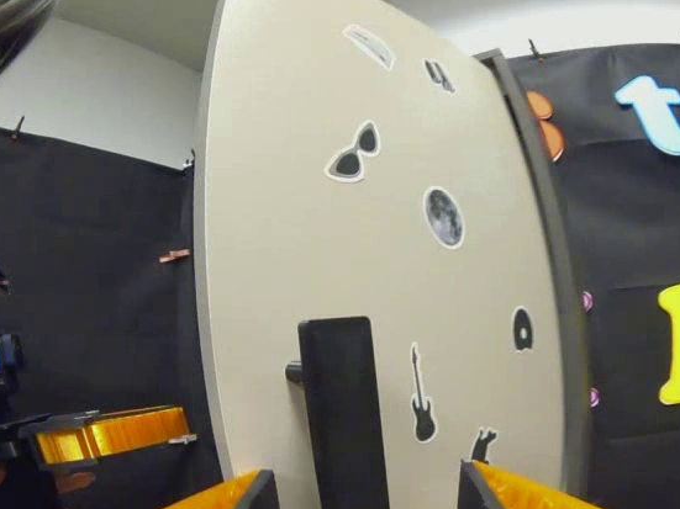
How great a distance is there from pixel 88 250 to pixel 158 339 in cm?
48.7

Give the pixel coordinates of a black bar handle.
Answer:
[344,456]

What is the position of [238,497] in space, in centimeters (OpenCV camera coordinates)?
(-3.4, 8.9, 10.4)

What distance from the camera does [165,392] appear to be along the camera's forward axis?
1079mm

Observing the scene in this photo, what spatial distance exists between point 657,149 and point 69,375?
5.973 ft

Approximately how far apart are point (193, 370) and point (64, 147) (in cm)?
108.9

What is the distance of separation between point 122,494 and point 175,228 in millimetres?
1087

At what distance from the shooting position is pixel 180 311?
3.759ft

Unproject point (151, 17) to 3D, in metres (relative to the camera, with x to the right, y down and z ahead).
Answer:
(-0.905, -1.326, 1.432)

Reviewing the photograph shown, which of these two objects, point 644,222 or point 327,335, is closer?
point 327,335

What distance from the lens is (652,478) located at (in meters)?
0.489

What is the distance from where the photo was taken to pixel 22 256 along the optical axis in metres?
1.078

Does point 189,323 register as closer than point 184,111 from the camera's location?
Yes

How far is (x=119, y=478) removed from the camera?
998 millimetres

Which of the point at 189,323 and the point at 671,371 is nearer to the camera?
the point at 671,371

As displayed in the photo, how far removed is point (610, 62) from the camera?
653 mm

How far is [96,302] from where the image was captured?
46.40 inches

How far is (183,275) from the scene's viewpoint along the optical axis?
1178 mm
